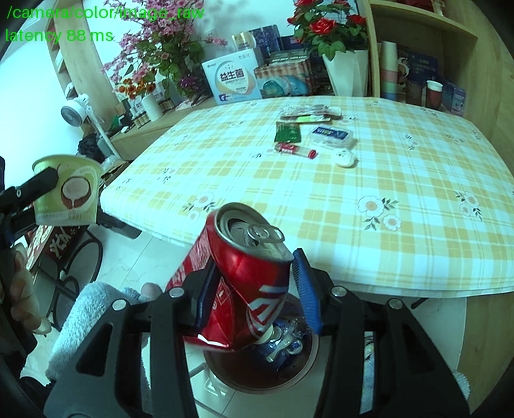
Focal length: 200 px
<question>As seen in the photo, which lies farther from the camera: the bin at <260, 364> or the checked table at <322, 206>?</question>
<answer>The bin</answer>
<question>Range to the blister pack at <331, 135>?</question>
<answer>337 millimetres</answer>
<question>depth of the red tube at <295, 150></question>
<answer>360 millimetres</answer>
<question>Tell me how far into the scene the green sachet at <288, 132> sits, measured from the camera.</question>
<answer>411 millimetres</answer>
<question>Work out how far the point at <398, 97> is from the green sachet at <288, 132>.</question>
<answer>513 millimetres</answer>
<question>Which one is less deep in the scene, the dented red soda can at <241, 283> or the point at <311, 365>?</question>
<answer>The dented red soda can at <241, 283></answer>
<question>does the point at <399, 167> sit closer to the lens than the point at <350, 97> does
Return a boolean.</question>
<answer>True</answer>
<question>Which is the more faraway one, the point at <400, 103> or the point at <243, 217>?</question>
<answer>The point at <400, 103></answer>
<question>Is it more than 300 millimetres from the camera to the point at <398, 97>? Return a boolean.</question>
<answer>True</answer>
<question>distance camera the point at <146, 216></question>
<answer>368 millimetres</answer>
